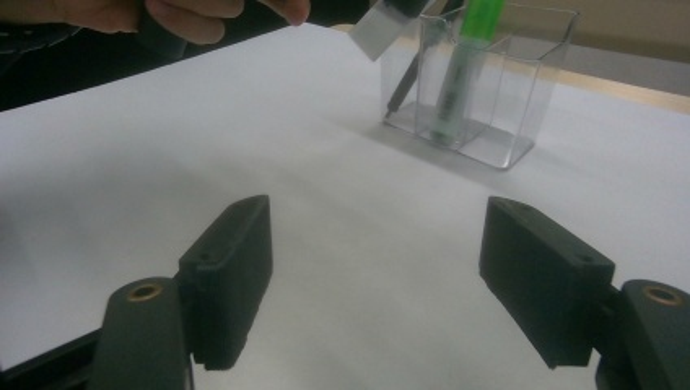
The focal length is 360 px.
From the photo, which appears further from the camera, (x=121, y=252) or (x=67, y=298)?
(x=121, y=252)

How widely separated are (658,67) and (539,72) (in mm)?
1570

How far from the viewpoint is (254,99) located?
15.43 inches

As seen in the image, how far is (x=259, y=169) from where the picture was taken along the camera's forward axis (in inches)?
11.50

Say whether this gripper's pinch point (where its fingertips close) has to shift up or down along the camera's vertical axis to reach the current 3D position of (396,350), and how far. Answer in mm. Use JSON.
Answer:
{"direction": "down", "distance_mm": 69}

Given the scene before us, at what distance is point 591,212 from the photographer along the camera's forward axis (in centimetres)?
23.3

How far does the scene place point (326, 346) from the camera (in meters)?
0.174

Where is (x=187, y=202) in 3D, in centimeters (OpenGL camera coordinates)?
(-11.7, -0.6, -26.5)

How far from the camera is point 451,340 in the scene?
0.173m

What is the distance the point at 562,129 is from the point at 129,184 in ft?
1.225

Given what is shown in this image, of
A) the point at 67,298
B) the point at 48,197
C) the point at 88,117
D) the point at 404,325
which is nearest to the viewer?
the point at 404,325

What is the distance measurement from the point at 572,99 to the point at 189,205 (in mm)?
371

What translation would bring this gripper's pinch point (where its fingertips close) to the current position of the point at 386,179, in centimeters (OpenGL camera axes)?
(2.4, 1.8, -16.0)

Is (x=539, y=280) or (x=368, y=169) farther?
(x=368, y=169)

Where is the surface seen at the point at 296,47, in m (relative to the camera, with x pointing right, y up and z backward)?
(-0.070, 0.216, -0.519)

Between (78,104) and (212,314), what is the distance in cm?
46.1

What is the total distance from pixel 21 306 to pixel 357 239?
0.652ft

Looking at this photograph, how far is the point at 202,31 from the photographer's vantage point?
18.5cm

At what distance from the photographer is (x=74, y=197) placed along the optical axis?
27.7 cm

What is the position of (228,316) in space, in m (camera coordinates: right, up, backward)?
(-0.023, -0.024, -0.070)

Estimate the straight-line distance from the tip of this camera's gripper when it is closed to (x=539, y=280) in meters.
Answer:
0.050

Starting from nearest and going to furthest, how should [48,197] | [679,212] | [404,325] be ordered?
[404,325] < [679,212] < [48,197]

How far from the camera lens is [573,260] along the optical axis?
68 mm

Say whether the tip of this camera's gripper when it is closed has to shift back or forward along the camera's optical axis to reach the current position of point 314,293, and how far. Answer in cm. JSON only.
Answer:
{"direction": "forward", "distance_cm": 8.6}

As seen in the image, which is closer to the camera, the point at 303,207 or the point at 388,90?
the point at 303,207

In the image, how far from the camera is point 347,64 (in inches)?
18.03

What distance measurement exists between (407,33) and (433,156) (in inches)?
3.85
